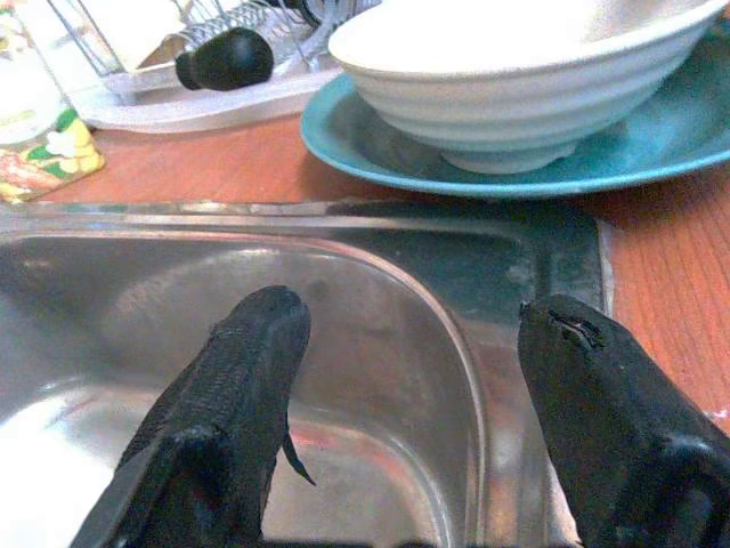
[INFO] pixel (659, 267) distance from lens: 6.3 inches
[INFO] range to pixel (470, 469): 5.0 inches
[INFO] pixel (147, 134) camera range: 15.9 inches
